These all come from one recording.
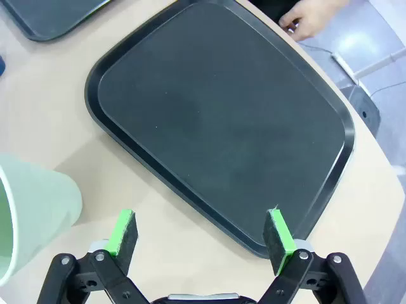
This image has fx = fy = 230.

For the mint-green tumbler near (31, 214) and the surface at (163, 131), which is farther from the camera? the surface at (163, 131)
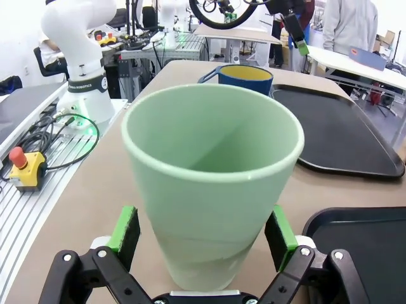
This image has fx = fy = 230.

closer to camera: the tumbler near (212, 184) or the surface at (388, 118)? the tumbler near (212, 184)
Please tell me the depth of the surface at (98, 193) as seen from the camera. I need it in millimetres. 275mm
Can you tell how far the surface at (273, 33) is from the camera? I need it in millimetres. 3142mm
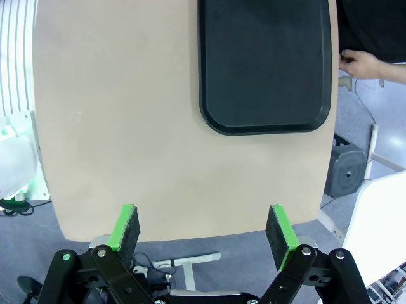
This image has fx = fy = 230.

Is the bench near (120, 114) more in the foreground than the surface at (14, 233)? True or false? true
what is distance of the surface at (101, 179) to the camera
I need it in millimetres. 399mm
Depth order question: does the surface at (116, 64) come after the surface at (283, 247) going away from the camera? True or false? true
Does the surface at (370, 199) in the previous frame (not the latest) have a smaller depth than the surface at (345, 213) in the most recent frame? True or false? true
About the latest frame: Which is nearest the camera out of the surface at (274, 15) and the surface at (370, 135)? the surface at (274, 15)
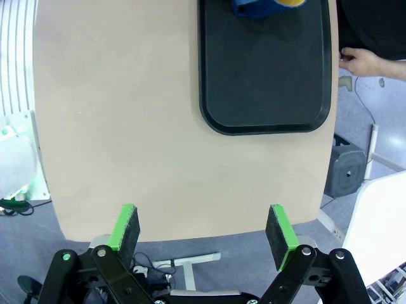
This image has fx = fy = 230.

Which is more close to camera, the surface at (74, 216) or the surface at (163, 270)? the surface at (74, 216)
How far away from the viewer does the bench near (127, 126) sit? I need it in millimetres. 377mm
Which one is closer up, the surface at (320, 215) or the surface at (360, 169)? the surface at (320, 215)
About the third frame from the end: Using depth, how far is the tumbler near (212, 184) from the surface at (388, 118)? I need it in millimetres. 3911mm
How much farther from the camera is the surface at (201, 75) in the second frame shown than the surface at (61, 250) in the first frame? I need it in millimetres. 414mm
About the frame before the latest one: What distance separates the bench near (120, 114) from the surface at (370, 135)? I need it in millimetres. 1921mm
